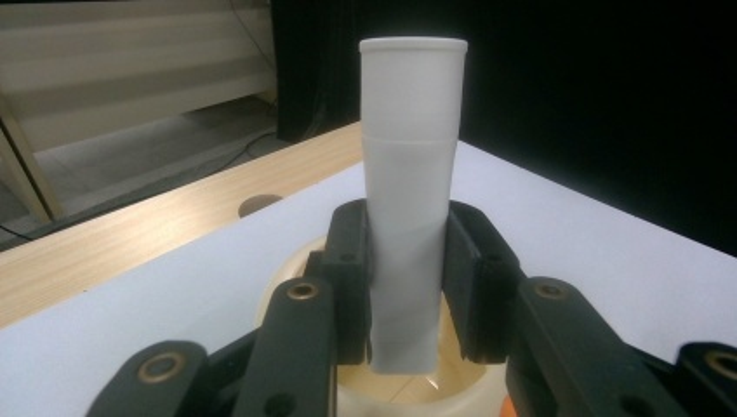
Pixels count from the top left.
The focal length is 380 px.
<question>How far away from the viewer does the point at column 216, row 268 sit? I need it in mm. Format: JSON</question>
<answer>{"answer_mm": 267}</answer>
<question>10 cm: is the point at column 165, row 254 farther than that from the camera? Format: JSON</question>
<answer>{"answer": true}</answer>
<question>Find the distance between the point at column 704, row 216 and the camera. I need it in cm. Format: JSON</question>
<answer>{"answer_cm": 52.9}</answer>
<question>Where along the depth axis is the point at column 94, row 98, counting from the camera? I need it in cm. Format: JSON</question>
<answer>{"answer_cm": 115.0}</answer>
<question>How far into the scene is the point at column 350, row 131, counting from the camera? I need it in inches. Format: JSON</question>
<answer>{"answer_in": 20.1}</answer>
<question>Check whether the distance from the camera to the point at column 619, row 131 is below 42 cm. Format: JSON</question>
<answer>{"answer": false}</answer>
